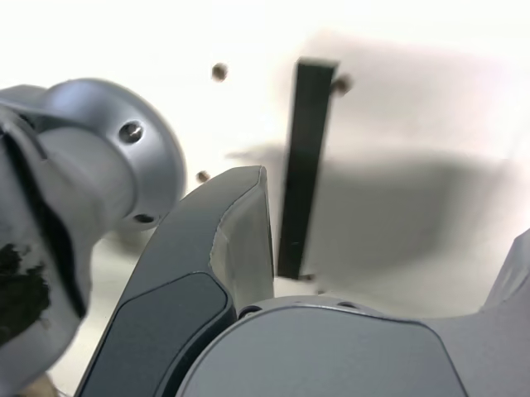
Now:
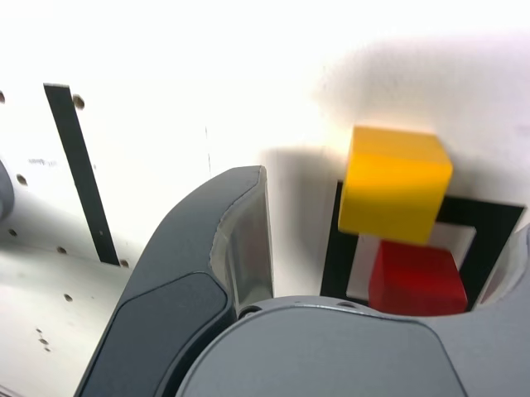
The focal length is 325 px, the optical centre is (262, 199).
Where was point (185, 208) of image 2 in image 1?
on the gripper
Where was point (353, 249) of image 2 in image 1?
out of view
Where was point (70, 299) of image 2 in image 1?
hidden
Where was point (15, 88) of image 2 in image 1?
[249, 63]
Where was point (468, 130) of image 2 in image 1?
out of view
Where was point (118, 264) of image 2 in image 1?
[300, 279]
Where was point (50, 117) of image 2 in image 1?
[286, 103]
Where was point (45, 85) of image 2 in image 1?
[300, 61]
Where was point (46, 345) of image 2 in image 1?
hidden
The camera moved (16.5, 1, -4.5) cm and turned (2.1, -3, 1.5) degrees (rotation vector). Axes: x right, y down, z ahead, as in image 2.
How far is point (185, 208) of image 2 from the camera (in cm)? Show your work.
Match in image 1: it moves with the camera, so can't triangulate
Estimated depth ≈ 9.8 cm
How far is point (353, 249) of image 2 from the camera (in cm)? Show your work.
Match in image 1: out of view, so can't triangulate
Estimated depth ≈ 20.8 cm
